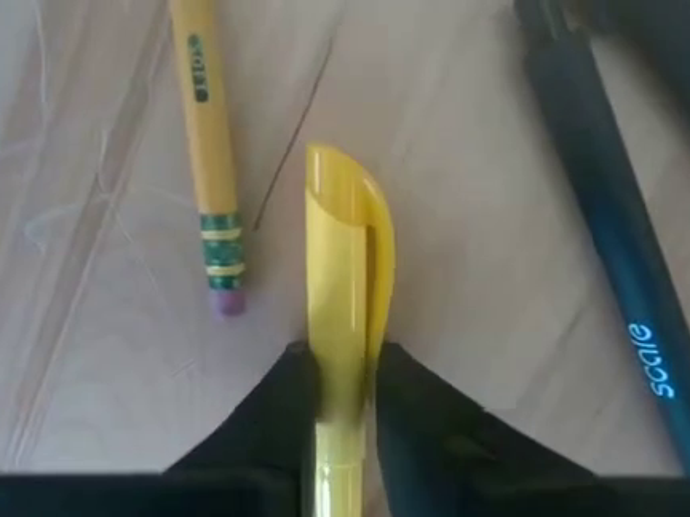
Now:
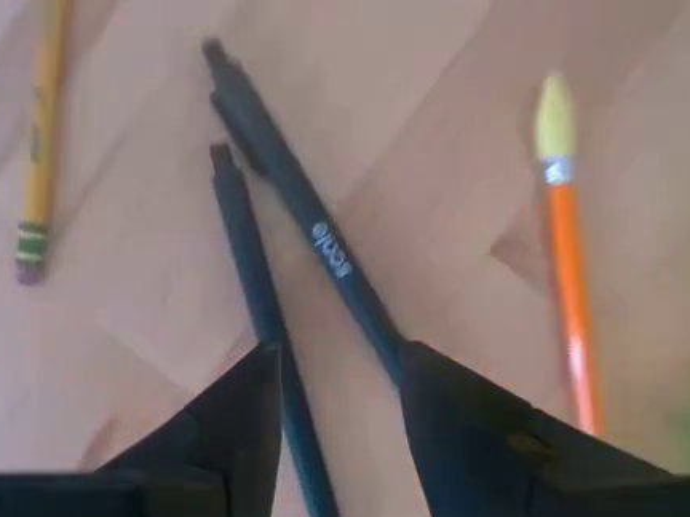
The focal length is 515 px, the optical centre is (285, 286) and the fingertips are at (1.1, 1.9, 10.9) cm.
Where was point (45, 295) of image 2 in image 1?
[261, 321]
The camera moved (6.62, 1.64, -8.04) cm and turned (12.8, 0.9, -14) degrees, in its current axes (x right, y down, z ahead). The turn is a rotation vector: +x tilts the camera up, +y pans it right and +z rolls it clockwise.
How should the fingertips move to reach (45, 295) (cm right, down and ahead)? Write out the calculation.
Match in image 1: (261, 321)
Lens distortion: small
Without the rotation = (261, 321) rotated by (-12.8, -0.9, 14) degrees = (229, 431)
Shift in x = 229 - 45 = 184 px
Pixels from centre = 229 - 285 = -56 px
Depth = (focal length * move right - pixels from centre * move ahead) / shift = (515 * 6.62 - (-56) * (-8.04)) / 184 = (3409.3 - 450.24) / 184 = 2959.06 / 184 = 16.1 cm
Right of the camera = (x - centre x) * depth / focal length = (45 - 285) * 16.1 / 515 = -7.5 cm
Down from the camera = (y - centre y) * depth / focal length = (295 - 286) * 16.1 / 515 = 0.3 cm
Offset = (right, down, depth) - fingertips = (-7.5, 0.3, 16.1) - (1.1, 1.9, 10.9) = (-8.6, -1.6, 5.2) cm
If I closed now, would that point be between the fingertips? no
